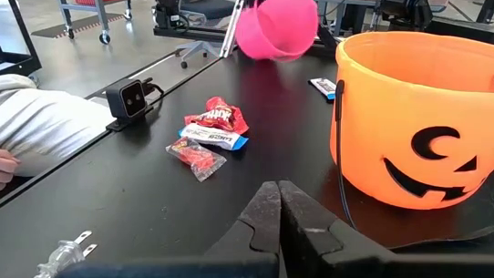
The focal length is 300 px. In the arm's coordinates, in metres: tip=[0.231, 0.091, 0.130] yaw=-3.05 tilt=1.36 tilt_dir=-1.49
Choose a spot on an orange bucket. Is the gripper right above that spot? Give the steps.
Orange bucket: at (430, 123)
Going straight down, the gripper lands: below the image
Gap right in the image ~ 0.129 m
Gap up in the image ~ 0.116 m
Image right, in the arm's axes = (cos(yaw), sin(yaw)) = (cos(-3.05), sin(-3.05)) = (-0.996, -0.091)
Image up, in the arm's axes = (-sin(yaw), cos(yaw)) = (0.091, -0.996)
Move = gap right * image right + gap up * image up = 0.129 * (-0.996, -0.091) + 0.116 * (0.091, -0.996) = (-0.118, -0.127) m
New position = tip + move = (0.231, 0.091) + (-0.118, -0.127) = (0.113, -0.036) m
Distance to move = sqrt((-0.118)**2 + (-0.127)**2) = 0.173 m
Lined up (within 0.02 m)? 0.173 >= 0.02, so no
